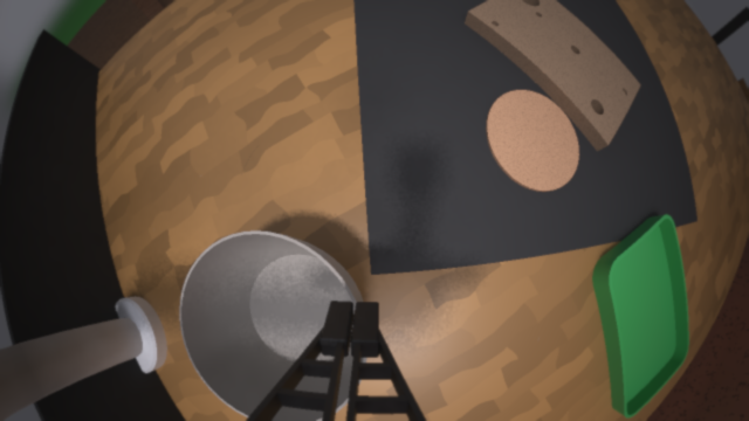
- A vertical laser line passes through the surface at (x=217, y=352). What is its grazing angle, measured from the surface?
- 6°
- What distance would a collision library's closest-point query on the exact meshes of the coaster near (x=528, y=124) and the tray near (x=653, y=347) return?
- 0.08 m
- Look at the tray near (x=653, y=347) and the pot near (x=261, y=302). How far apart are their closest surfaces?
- 0.22 m
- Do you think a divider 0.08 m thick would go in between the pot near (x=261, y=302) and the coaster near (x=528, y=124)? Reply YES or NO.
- YES
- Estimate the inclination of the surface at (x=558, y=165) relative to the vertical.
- 90°
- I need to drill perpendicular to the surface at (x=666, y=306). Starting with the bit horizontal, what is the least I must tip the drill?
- 90°
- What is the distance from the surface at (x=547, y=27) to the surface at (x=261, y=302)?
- 0.41 m
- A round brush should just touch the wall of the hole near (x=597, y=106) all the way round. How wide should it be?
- 0.02 m
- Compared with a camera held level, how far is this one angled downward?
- 81°
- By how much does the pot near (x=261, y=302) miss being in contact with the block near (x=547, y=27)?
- 0.26 m
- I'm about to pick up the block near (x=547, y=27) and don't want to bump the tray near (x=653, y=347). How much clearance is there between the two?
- 0.10 m
